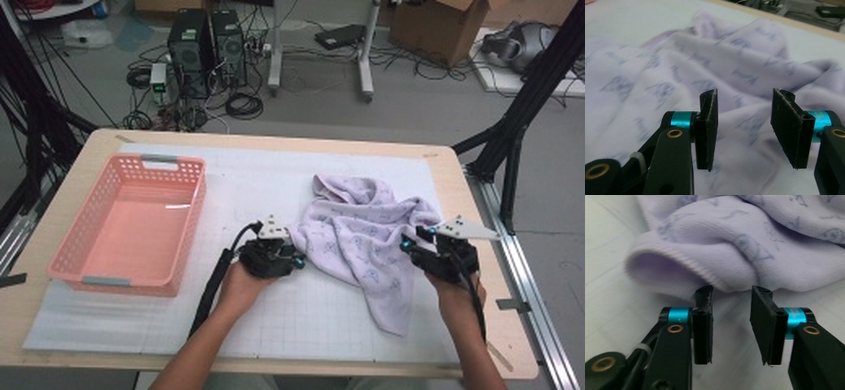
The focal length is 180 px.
viewer distance to the surface at (681,63):
7.7 inches
the surface at (758,93) z distance from camera:
7.7 inches
the surface at (627,27) camera distance:
12.8 inches
est. distance the surface at (758,93) to the surface at (717,49):
2.6 inches
measured distance the surface at (627,27) to the surface at (681,63):
7.7 inches
the surface at (635,67) range from camera:
7.7 inches
d(the surface at (635,67), the surface at (756,18)):
10.6 inches
measured depth of the surface at (756,18):
14.0 inches
